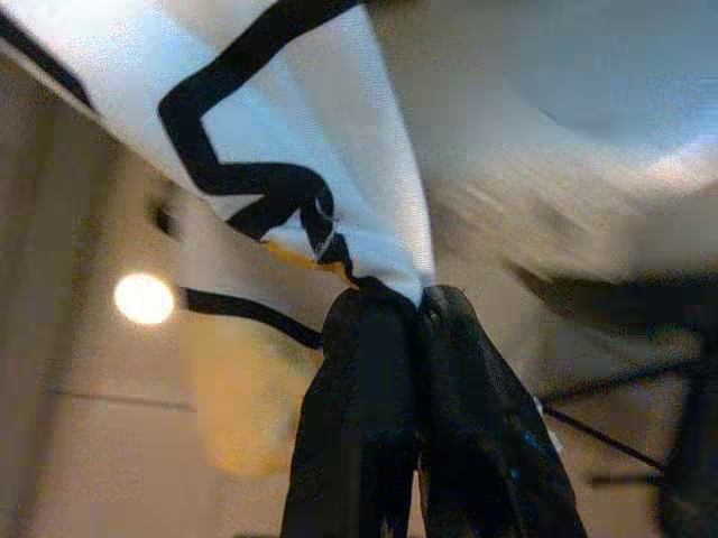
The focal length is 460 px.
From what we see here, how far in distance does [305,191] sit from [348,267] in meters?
0.016

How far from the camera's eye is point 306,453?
0.062 m

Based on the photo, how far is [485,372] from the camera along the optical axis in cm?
6.5

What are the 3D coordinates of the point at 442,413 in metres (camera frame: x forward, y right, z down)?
(0.063, 0.011, 0.020)

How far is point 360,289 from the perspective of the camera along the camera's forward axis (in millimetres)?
82

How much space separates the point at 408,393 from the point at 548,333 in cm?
81.7

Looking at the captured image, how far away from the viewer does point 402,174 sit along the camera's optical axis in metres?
0.085

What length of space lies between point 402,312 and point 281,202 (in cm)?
2.9

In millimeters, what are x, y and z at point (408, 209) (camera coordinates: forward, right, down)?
(85, 8, -11)

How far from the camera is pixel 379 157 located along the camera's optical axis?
84 mm

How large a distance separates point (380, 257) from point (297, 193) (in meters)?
0.019

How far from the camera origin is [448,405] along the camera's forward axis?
0.063 meters

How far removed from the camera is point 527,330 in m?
0.789

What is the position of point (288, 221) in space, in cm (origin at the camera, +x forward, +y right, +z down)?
(8.2, -1.4, -0.9)

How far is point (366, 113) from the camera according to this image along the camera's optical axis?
0.271ft

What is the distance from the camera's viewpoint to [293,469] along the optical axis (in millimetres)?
63
